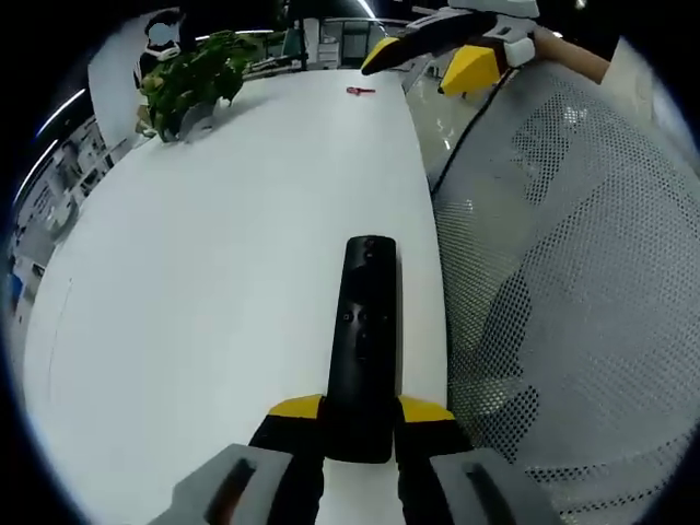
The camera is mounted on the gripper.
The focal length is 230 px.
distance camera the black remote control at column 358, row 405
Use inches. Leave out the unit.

4.2

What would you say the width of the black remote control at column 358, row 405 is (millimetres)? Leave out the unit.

36

